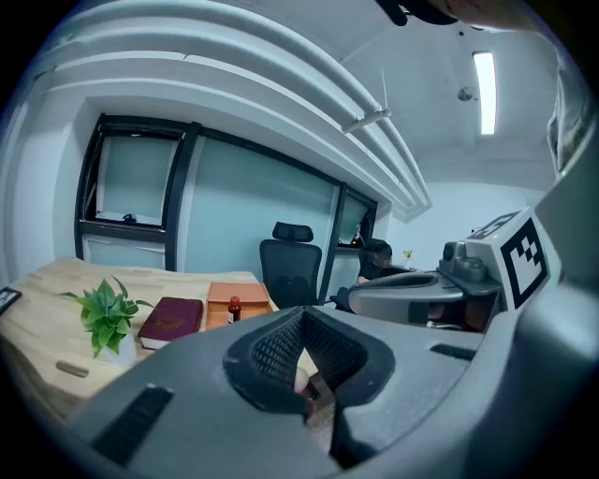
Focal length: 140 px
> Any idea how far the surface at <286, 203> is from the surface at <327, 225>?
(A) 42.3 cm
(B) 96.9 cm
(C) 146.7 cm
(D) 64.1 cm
D
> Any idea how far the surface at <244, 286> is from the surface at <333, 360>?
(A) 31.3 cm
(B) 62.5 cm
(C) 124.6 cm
B
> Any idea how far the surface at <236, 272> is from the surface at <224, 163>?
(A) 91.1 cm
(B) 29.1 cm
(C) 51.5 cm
A
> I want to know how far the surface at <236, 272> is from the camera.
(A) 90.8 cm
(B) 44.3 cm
A
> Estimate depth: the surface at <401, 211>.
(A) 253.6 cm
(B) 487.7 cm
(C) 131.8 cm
A
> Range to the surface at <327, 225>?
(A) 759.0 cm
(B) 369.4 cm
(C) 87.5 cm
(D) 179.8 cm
D
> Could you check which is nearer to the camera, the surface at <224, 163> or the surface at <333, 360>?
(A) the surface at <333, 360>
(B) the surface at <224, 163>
A
